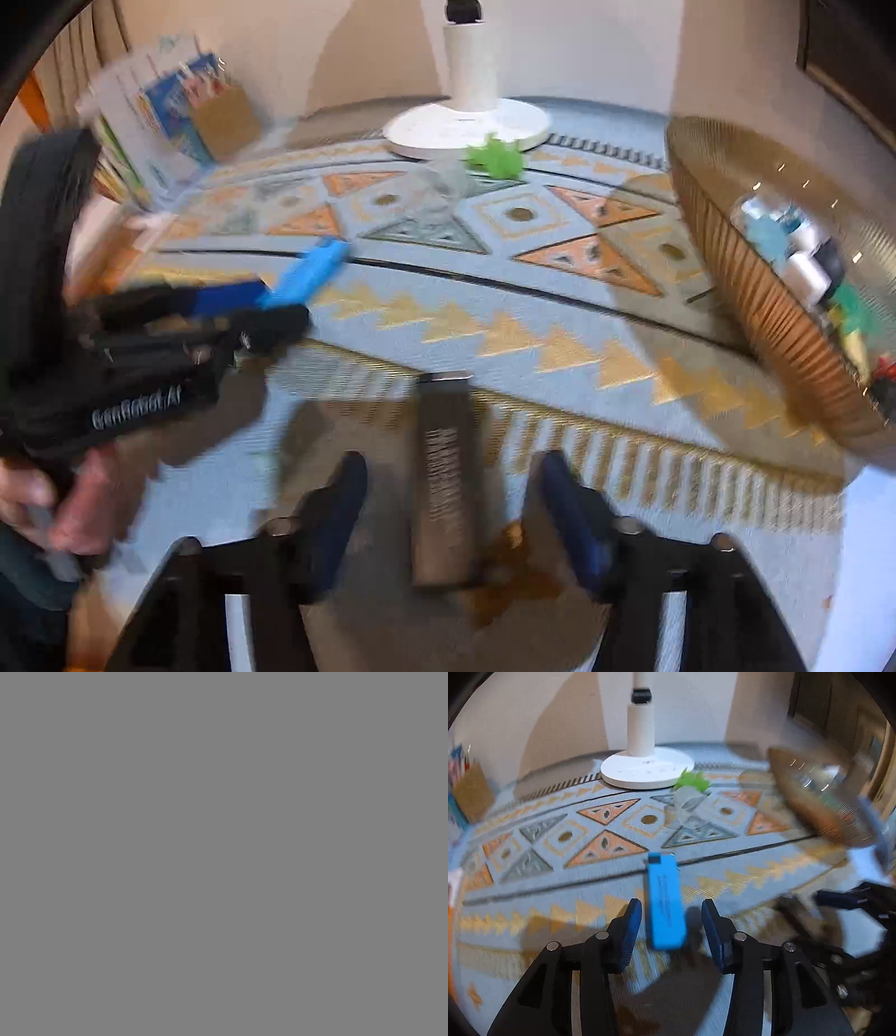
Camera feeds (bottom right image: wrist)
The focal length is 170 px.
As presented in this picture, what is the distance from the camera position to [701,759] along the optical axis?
0.306 m

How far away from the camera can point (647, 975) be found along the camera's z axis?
0.099 m

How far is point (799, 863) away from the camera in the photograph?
0.166 meters

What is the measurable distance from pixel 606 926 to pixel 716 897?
3.62 inches

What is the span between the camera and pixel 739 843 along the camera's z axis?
176 millimetres

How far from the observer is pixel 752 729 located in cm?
30.8

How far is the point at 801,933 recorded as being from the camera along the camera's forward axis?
0.116 m

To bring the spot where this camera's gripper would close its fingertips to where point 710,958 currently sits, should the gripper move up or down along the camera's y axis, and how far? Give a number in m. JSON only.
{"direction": "down", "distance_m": 0.038}

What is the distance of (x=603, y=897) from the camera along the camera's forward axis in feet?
0.433

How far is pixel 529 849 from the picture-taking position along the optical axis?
15.5cm

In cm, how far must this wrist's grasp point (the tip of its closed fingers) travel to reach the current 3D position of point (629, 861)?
5.5

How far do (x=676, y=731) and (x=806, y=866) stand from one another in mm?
354

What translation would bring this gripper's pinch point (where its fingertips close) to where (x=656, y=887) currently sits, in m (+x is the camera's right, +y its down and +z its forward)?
(-0.010, -0.014, -0.005)

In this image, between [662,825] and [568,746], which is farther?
[568,746]

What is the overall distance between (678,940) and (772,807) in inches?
9.49

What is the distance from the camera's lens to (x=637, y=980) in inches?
3.79

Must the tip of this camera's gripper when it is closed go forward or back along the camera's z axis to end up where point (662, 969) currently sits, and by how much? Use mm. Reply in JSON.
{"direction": "back", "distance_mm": 28}

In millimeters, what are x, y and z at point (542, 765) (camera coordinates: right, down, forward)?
(-288, -210, 264)

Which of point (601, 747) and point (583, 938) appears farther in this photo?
point (601, 747)

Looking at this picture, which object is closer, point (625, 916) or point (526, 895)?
point (625, 916)

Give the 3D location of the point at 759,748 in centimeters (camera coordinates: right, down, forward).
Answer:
(24.6, -30.6, 35.6)

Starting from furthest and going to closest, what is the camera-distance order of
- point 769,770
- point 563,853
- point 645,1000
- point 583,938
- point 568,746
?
1. point 769,770
2. point 568,746
3. point 563,853
4. point 583,938
5. point 645,1000

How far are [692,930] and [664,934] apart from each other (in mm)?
26

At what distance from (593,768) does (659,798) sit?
0.563 ft

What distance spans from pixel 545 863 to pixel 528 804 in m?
0.156

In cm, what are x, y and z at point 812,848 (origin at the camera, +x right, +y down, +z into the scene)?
(20.2, -1.5, 18.3)

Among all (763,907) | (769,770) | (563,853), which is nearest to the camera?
(763,907)
